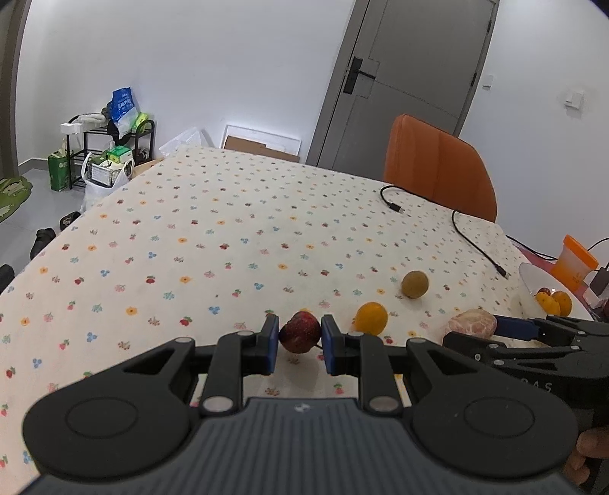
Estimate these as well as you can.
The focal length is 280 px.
(1) What's the spatial distance between the spot at pixel (236,87) and the dark red fruit seen at (300,332)? In centimetres, please. Use a full sentence.
Solution: The direct distance between the spot at pixel (236,87) and the dark red fruit seen at (300,332) works out to 166.2 cm.
(2) What's the range from the camera to the dark red fruit seen at (300,332)? In centimetres, please. Use a full sentence.
Solution: Along the camera's viewing axis, the dark red fruit seen at (300,332) is 14.0 cm out.
(3) Can you tell how far the spot at pixel (320,115) is from the camera? In centimetres, please. Use a full sentence.
Solution: Relative to the camera, the spot at pixel (320,115) sits at a depth of 150.5 cm.
(4) Tell me how far into the scene the spot at pixel (446,312) sits, measured from the camera. In centimetres, please. Use a full sentence.
Solution: The distance between the lens and the spot at pixel (446,312) is 24.5 cm.
